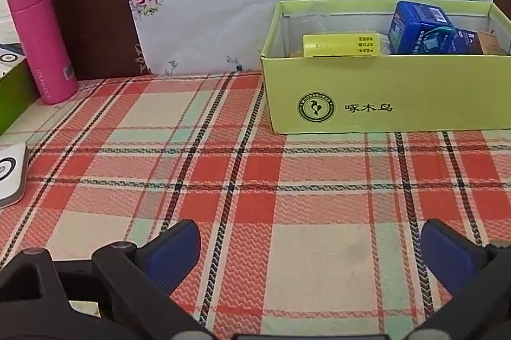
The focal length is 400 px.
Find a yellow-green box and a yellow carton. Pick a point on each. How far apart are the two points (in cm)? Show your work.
Yellow-green box: pixel (402, 93), depth ~ 37.7 cm
Yellow carton: pixel (340, 45), depth ~ 34.5 cm
Gap across the image ~ 7.3 cm
Depth gap = 37.7 - 34.5 = 3.2 cm
Distance = sqrt(gap across the image**2 + depth gap**2) = sqrt(7.3**2 + 3.2**2) = 8.0 cm
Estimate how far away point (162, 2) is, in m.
0.488
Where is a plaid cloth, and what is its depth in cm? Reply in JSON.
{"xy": [326, 188], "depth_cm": 34.7}
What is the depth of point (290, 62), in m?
0.363
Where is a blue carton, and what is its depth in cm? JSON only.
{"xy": [419, 28], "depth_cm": 40.4}
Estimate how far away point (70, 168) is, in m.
0.376
